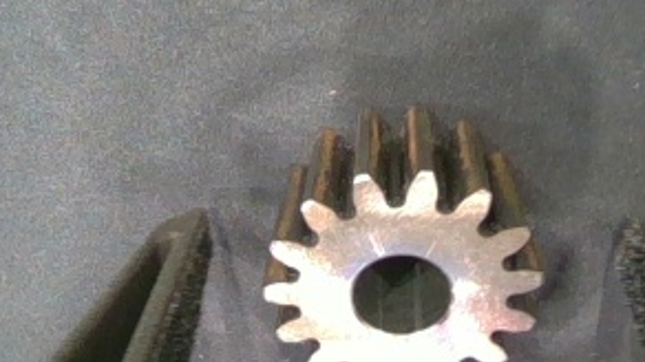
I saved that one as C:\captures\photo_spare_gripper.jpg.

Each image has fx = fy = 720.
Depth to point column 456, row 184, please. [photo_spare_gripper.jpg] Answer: Approx. 4.2 in
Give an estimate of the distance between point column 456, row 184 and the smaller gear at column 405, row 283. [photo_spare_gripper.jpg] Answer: Approx. 0.7 in
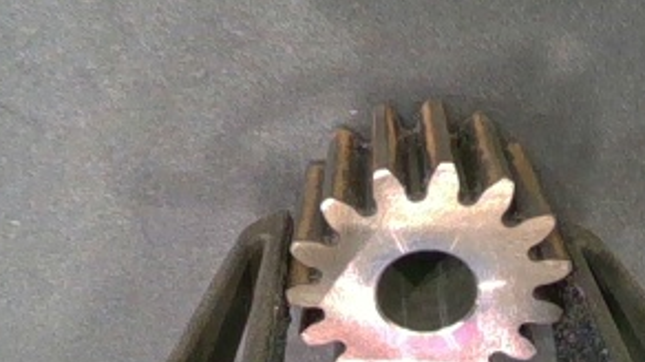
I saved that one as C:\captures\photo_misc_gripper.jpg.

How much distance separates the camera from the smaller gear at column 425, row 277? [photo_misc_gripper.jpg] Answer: Approx. 4.5 in
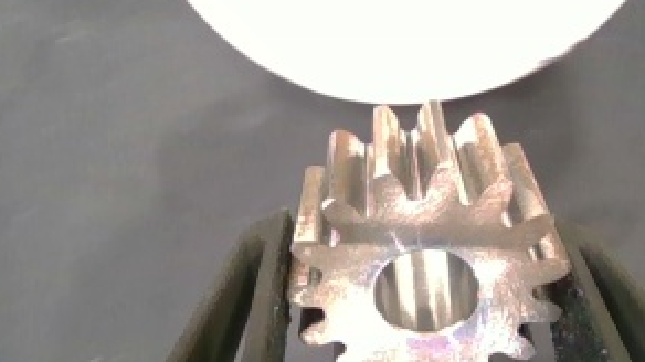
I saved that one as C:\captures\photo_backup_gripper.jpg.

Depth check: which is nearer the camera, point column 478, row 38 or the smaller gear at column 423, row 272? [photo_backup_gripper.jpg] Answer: The smaller gear at column 423, row 272
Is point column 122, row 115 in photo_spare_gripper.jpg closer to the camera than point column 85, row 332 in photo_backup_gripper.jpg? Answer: Yes
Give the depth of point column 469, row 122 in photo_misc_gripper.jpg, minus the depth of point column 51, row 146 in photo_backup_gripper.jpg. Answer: -3.6 in
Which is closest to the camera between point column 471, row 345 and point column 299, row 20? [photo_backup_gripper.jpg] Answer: Point column 471, row 345
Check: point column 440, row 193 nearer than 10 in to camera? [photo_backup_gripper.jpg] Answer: Yes
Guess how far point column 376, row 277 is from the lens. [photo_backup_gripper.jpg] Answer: Approx. 4.1 in
